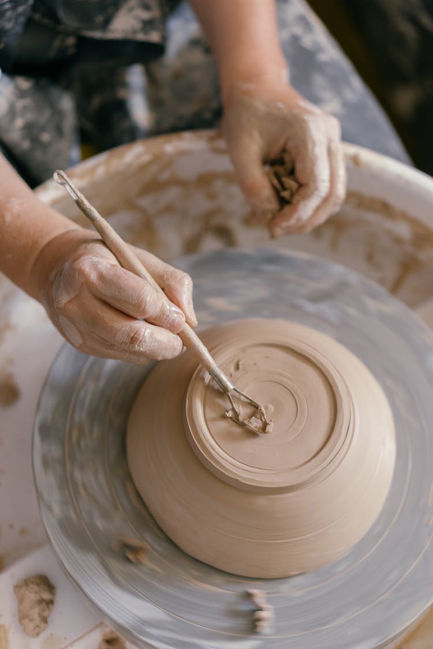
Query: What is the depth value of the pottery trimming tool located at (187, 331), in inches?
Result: about 22.0 inches
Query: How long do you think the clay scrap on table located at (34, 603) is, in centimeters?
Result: about 4.2 centimeters
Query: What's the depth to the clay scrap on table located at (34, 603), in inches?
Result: about 23.7 inches
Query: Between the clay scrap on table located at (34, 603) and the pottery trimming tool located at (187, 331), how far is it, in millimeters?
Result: about 210 millimeters
